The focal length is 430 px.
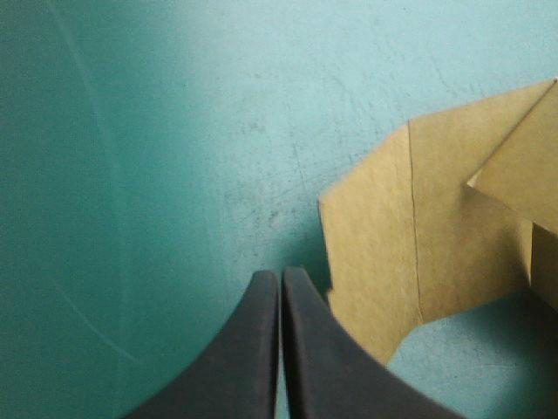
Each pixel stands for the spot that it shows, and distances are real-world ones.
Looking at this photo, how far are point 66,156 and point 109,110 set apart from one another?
0.168ft

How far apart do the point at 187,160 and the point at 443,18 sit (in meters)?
0.283

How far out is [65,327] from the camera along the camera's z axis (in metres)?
0.321

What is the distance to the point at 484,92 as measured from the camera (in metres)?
0.410

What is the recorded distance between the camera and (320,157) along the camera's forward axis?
0.375 m

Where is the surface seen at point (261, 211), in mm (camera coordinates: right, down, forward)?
(-12, 20, 358)

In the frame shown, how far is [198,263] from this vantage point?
342 mm

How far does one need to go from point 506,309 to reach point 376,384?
13.73 inches

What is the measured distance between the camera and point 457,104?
404 mm

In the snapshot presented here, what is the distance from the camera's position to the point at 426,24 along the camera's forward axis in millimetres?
421

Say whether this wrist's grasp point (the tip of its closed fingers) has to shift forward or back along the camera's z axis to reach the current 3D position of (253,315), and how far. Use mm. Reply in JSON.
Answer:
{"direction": "back", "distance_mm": 29}

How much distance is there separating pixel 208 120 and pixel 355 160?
0.433 feet

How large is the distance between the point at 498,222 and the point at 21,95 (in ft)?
1.278

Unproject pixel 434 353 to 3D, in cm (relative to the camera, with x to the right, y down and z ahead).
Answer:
(12.7, 13.2, 34.6)

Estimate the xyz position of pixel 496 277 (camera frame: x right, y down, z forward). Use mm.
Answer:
(177, 72, 349)

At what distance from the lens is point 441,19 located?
0.424 meters

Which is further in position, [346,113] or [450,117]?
[346,113]

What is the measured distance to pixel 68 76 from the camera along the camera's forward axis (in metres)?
0.368

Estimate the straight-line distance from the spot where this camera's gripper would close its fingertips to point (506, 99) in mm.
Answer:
221

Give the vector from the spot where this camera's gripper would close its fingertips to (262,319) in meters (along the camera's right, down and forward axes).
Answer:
(-0.004, -0.004, -0.031)

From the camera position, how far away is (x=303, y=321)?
0.289ft

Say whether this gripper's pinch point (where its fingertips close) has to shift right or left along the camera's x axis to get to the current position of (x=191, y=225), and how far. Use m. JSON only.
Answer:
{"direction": "left", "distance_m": 0.070}

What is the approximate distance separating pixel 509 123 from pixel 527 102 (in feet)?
0.054

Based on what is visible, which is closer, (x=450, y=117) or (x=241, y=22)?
(x=450, y=117)
